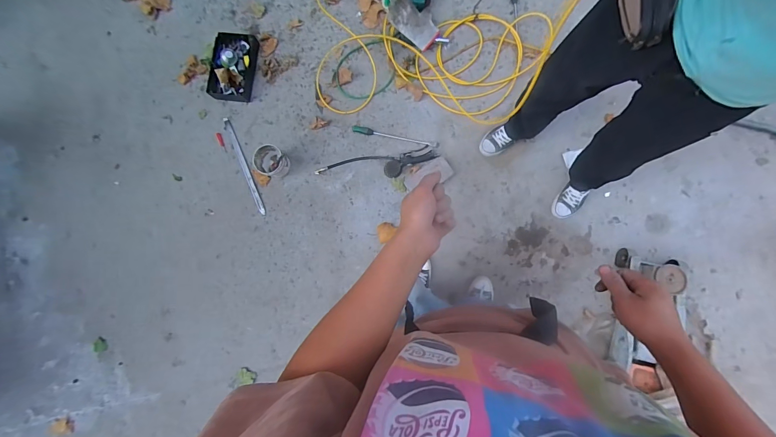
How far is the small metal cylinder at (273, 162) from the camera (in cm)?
135.1
